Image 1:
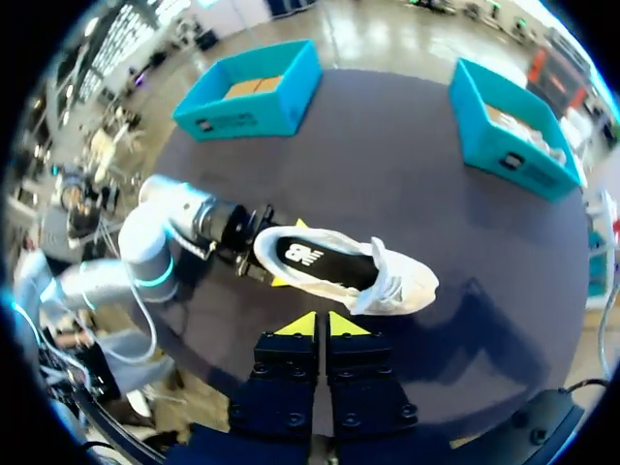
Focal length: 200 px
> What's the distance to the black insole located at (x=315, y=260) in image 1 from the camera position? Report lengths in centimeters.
By my estimate, the black insole located at (x=315, y=260) in image 1 is 32.8 cm from the camera.
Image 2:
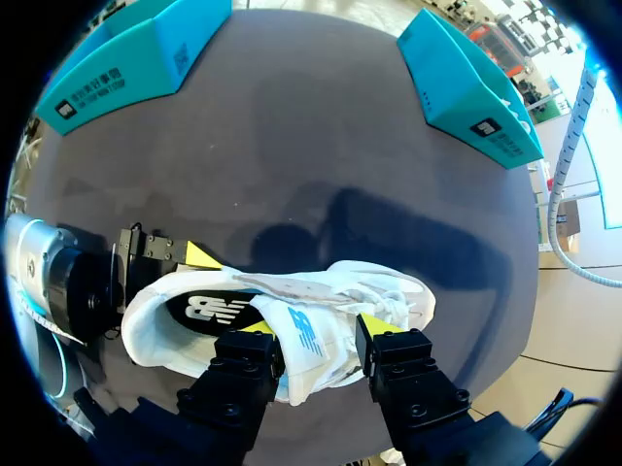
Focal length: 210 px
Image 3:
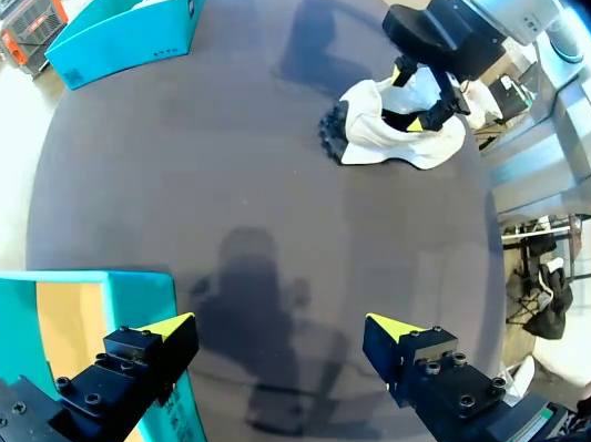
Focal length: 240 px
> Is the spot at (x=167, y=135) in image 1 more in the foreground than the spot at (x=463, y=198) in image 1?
no
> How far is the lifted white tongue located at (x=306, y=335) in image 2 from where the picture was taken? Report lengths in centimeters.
The lifted white tongue located at (x=306, y=335) in image 2 sits 10.1 cm from the camera.
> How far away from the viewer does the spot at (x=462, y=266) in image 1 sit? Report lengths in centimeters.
From where the picture was taken, the spot at (x=462, y=266) in image 1 is about 31.9 cm away.
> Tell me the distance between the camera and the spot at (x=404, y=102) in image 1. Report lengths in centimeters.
The spot at (x=404, y=102) in image 1 lies at roughly 42.6 cm from the camera.
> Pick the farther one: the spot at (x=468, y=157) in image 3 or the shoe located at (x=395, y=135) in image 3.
Of the two, the spot at (x=468, y=157) in image 3 and the shoe located at (x=395, y=135) in image 3, the farther is the spot at (x=468, y=157) in image 3.
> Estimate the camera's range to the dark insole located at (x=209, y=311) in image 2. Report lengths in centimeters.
The camera is separated from the dark insole located at (x=209, y=311) in image 2 by 15.0 cm.
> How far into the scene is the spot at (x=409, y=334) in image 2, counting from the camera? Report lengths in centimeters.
In camera coordinates, the spot at (x=409, y=334) in image 2 has a depth of 8.5 cm.
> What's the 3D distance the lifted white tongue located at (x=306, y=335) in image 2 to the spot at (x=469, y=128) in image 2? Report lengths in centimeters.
Measured point to point, the lifted white tongue located at (x=306, y=335) in image 2 and the spot at (x=469, y=128) in image 2 are 41.2 cm apart.
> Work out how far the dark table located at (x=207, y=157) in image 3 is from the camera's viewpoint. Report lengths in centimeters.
The distance between the lens and the dark table located at (x=207, y=157) in image 3 is 29.8 cm.
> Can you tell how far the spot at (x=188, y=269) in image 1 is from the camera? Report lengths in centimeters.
The spot at (x=188, y=269) in image 1 is at a depth of 41.0 cm.
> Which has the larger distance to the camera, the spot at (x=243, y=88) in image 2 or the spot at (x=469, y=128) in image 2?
Comparing how far the spot at (x=243, y=88) in image 2 and the spot at (x=469, y=128) in image 2 are from the camera, the farther is the spot at (x=469, y=128) in image 2.
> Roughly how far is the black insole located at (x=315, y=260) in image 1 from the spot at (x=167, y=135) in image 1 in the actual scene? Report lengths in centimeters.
A straight line from the black insole located at (x=315, y=260) in image 1 to the spot at (x=167, y=135) in image 1 would be 249.9 cm long.
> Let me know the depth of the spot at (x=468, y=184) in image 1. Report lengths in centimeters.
In camera coordinates, the spot at (x=468, y=184) in image 1 has a depth of 35.0 cm.
